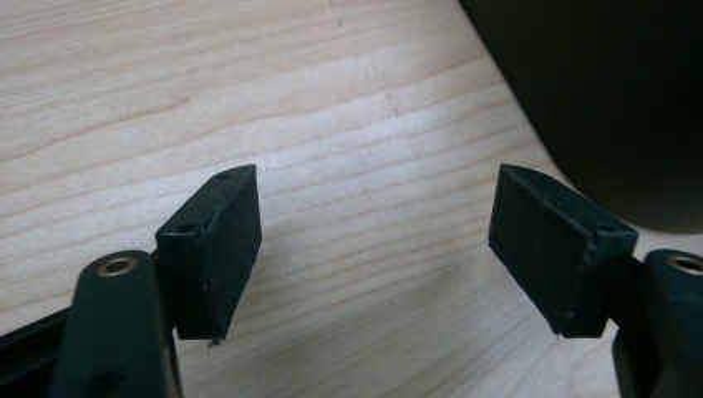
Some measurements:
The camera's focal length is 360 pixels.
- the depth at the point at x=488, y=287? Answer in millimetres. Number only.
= 112
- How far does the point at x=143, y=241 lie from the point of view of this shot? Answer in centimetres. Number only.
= 10.8
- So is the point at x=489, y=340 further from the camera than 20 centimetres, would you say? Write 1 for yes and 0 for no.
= 0
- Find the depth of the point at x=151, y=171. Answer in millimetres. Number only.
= 116
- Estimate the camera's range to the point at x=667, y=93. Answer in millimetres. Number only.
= 87
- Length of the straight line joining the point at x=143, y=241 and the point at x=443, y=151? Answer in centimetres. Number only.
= 10.2
